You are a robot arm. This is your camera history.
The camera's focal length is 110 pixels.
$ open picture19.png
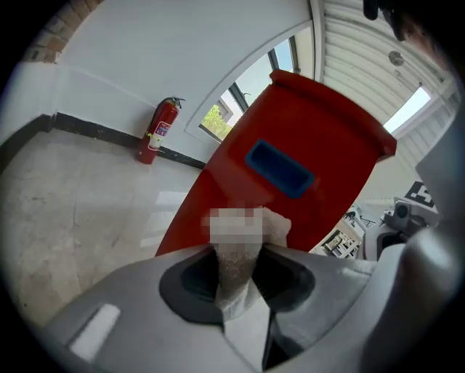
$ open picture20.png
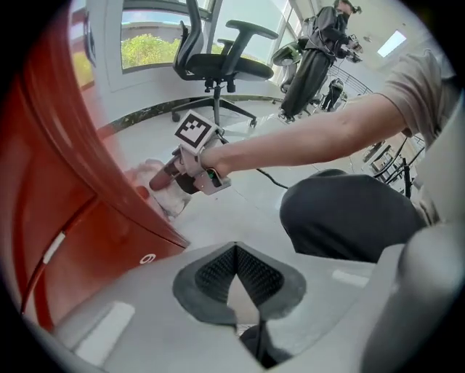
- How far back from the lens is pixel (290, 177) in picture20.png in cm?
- Around 57.2 cm.
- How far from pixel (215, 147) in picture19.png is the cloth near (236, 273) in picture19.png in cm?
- Around 126.7 cm.
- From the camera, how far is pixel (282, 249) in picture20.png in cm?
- Around 34.3 cm.
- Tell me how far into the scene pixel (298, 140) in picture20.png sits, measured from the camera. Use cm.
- Around 16.5 cm.
